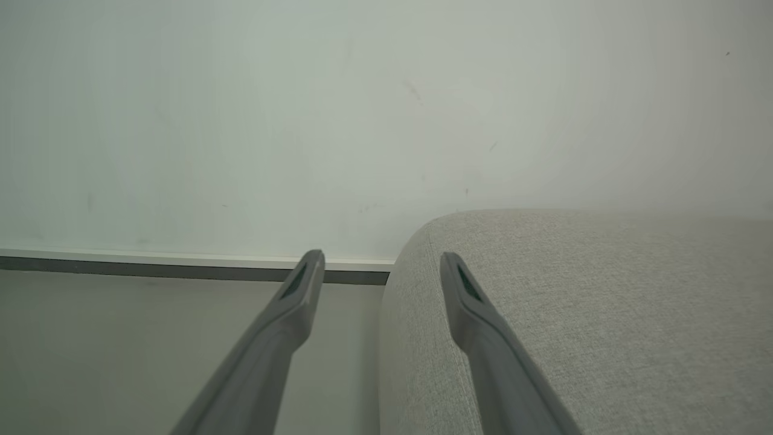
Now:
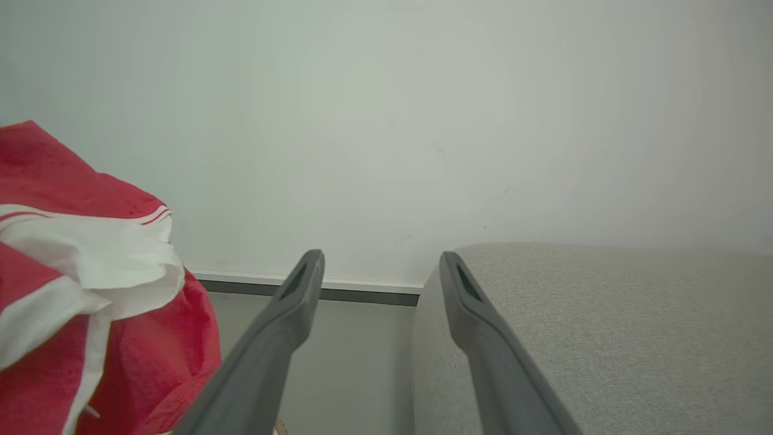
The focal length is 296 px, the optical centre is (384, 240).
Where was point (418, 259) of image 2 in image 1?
[387, 231]
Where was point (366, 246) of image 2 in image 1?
[322, 216]
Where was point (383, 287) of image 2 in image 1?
[346, 265]
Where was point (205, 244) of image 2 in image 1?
[114, 218]
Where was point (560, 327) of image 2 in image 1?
[607, 347]
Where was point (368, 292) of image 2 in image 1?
[327, 271]
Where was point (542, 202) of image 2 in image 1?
[534, 159]
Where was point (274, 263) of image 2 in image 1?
[206, 240]
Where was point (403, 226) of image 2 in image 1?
[367, 190]
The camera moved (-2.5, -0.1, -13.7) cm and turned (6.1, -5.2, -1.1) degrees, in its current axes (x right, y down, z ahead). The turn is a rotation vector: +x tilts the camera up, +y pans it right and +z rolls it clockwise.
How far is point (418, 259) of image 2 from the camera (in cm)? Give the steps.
In image 1: (387, 231)
Lens distortion: small
Corrected for the turn = (387, 231) rotated by (-6.1, 5.2, 1.1) degrees = (414, 263)
Parallax in x = 414 − 418 = -4 px, too small to triangulate
Depth ≈ 77.0 cm
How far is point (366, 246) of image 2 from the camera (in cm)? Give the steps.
In image 1: (322, 216)
Lens distortion: small
Corrected for the turn = (322, 216) rotated by (-6.1, 5.2, 1.1) degrees = (350, 247)
Parallax in x = 350 − 366 = -16 px
Pixels from centre = 350 − 384 = -34 px
Depth = (focal length × move right − pixels from centre × move ahead) / parallax = (296 × (-2.5) − (-34) × (-13.7)) / (-16) = (-740 − 465.8) / (-16) = -1205.8 / (-16) = 75.4 cm
